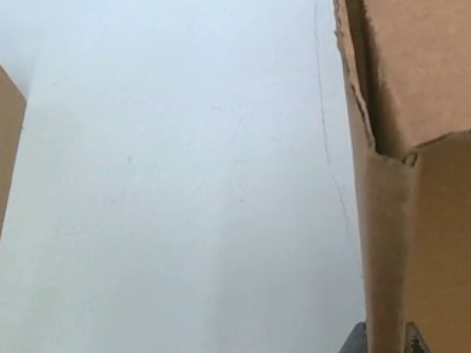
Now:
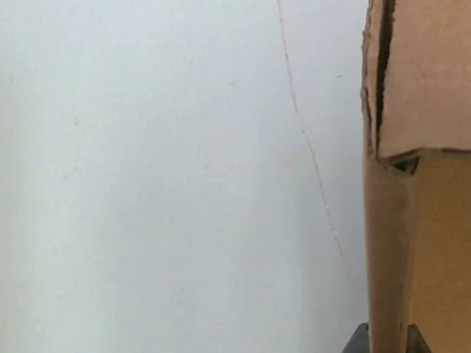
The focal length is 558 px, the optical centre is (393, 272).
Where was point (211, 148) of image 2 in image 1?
[249, 186]
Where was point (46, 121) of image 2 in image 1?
[102, 158]
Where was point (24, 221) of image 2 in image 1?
[64, 235]
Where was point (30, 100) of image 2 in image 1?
[91, 141]
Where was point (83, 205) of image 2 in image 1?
[123, 225]
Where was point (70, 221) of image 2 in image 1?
[108, 238]
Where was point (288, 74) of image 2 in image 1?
[323, 135]
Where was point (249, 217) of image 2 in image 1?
[278, 243]
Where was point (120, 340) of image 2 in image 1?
[137, 345]
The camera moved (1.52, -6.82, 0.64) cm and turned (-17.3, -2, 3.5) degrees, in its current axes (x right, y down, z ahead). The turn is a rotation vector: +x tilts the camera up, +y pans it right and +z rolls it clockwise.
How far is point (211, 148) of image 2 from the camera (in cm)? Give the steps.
In image 1: (249, 186)
Lens distortion: small
Corrected for the turn = (249, 186) rotated by (17.3, 2, -3.5) degrees = (246, 11)
Parallax in y = 11 − 148 = -137 px
Pixels from centre = 11 − 272 = -261 px
Depth = (focal length × move down − pixels from centre × move ahead) / parallax = (558 × (-6.82) − (-261) × 0.64) / (-137) = (-3805.56 − (-167.04)) / (-137) = -3638.52 / (-137) = 26.6 cm
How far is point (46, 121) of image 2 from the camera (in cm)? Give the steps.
In image 1: (102, 158)
Lens distortion: too large to triangulate
Depth by eye ≈ 27.5 cm
